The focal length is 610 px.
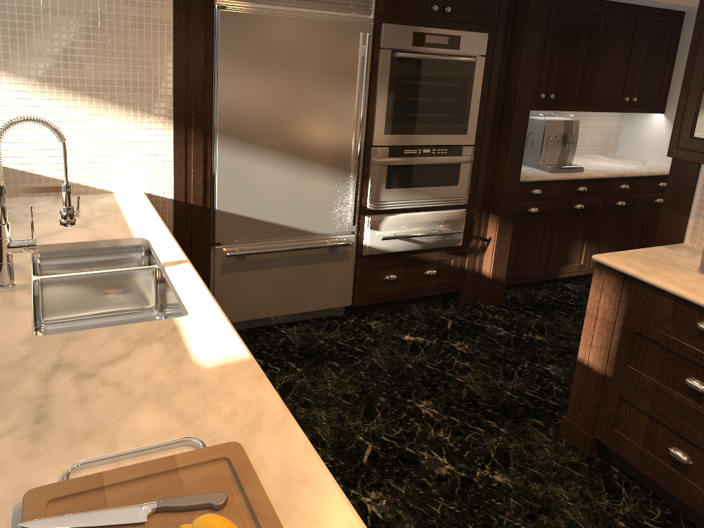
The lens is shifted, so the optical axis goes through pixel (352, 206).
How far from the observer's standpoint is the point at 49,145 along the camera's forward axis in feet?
9.31

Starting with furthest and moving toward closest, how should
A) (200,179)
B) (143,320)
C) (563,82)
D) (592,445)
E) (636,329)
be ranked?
(563,82) → (200,179) → (592,445) → (636,329) → (143,320)

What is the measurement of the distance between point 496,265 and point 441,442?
1714 mm

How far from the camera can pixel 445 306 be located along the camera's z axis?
422 centimetres

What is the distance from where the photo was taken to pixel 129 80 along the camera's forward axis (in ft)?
9.58

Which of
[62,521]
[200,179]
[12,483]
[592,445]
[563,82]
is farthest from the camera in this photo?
[563,82]

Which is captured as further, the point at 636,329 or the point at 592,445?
the point at 592,445

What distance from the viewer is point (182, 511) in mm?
1025

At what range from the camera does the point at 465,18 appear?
368 centimetres

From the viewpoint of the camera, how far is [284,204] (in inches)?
136

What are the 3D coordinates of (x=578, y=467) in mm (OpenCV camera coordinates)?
(992, 1141, 2659)

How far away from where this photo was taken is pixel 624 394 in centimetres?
257

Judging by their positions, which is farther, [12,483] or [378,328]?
[378,328]

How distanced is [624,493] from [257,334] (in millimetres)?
2068

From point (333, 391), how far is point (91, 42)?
2.05 meters

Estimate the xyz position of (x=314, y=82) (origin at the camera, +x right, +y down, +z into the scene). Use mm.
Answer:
(-207, -684, 3353)

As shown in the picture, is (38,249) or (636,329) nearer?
(38,249)

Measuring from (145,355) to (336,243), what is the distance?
84.7 inches

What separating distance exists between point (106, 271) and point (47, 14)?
4.31ft

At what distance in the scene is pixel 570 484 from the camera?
255 centimetres

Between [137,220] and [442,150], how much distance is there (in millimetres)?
1978

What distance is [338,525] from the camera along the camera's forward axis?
1049mm

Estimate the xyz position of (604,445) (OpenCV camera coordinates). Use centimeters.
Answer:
(114, 108, 274)
